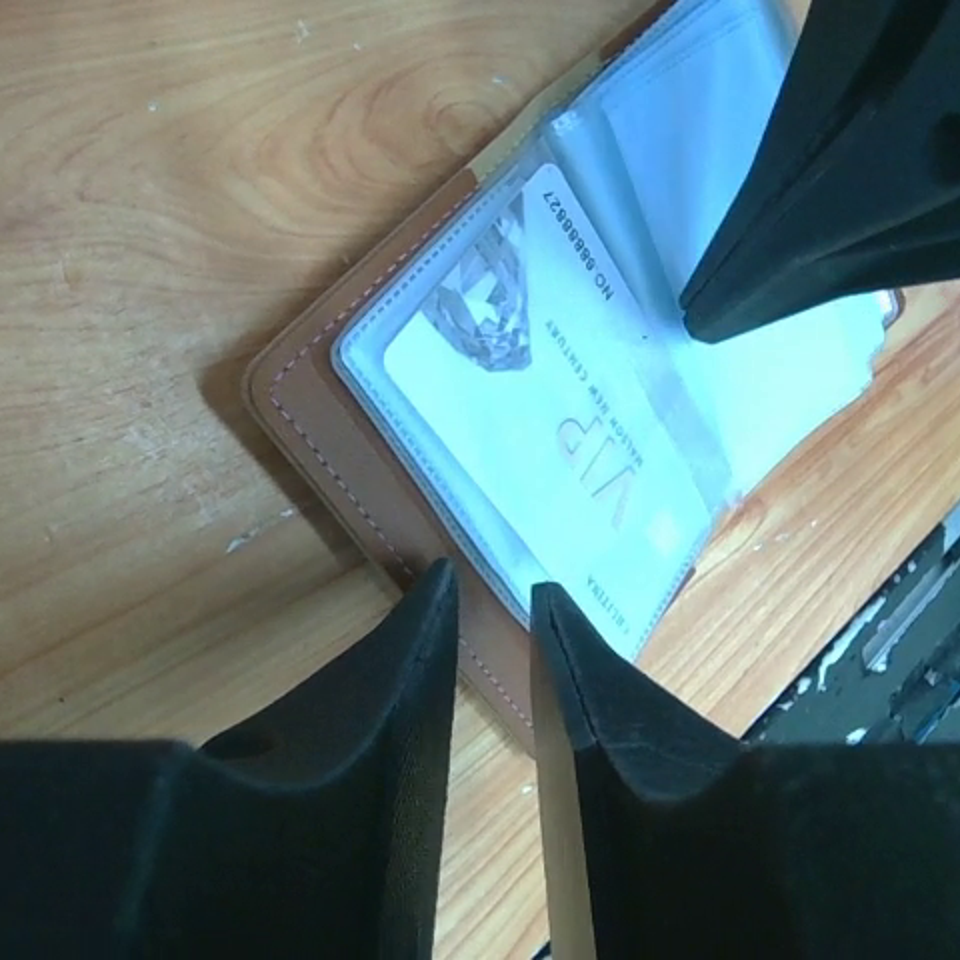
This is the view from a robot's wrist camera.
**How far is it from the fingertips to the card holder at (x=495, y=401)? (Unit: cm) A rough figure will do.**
3 centimeters

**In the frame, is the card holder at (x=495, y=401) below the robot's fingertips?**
no

